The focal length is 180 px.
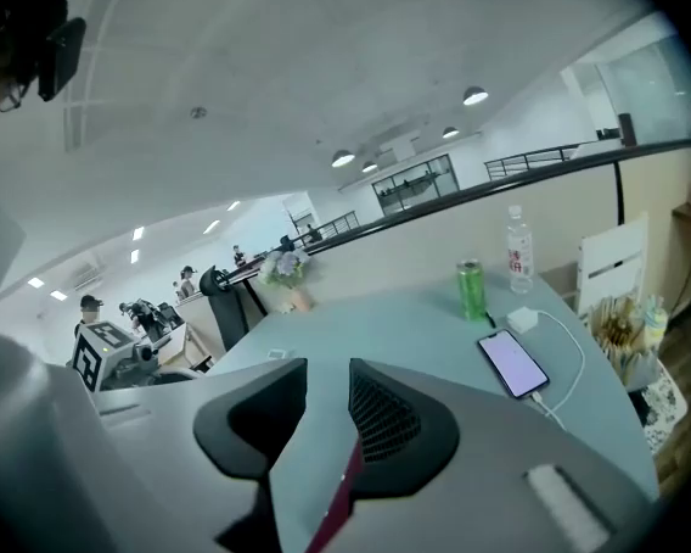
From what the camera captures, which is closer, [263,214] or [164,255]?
[164,255]

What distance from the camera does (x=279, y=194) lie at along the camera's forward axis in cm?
381.6

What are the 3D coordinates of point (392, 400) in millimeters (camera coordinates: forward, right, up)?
(71, 21, -53)

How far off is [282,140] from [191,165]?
222.6 cm

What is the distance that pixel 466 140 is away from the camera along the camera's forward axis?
444.8 centimetres

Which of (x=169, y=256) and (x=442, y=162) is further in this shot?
(x=442, y=162)

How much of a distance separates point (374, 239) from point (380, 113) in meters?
5.185

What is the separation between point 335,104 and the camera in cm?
290.4

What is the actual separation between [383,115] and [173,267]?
721.6 cm

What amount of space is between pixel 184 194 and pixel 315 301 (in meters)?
2.707

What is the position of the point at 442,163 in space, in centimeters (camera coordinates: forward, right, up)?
(523.1, 331.4, 372.8)

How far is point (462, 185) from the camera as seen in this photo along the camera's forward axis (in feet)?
16.724

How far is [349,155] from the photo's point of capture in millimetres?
3494

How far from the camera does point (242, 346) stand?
0.756m

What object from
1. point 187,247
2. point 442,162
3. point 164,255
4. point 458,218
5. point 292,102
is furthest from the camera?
point 442,162

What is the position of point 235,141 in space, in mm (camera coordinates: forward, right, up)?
(2498, -1955, 2436)

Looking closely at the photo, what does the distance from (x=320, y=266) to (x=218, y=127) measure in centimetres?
346.1

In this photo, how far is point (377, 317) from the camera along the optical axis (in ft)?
1.995

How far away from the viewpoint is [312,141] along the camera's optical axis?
3.941 metres

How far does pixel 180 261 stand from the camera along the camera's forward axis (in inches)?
163.73

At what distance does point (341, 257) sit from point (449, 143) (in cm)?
669.1

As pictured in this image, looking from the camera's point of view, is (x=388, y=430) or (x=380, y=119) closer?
(x=388, y=430)

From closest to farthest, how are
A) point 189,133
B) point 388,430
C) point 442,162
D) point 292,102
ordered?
point 388,430 < point 189,133 < point 292,102 < point 442,162
